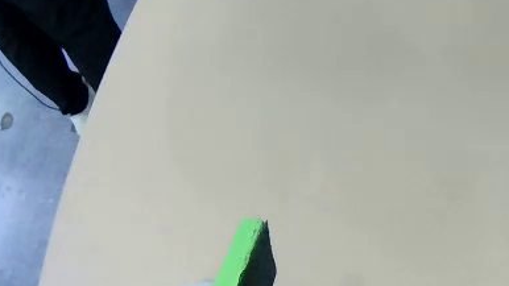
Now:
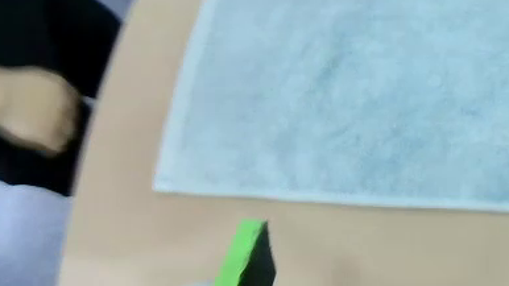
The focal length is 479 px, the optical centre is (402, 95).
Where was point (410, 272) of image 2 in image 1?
[417, 258]
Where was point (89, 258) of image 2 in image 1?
[78, 241]
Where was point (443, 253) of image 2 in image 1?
[452, 239]
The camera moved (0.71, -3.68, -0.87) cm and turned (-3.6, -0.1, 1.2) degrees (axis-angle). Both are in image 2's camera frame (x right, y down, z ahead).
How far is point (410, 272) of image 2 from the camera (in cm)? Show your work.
Same point in image 1: (417, 258)
Lens distortion: too large to triangulate
Depth by eye ≈ 33.4 cm
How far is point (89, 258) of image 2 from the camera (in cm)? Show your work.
Same point in image 1: (78, 241)
Lens distortion: too large to triangulate
Depth by eye ≈ 34.0 cm
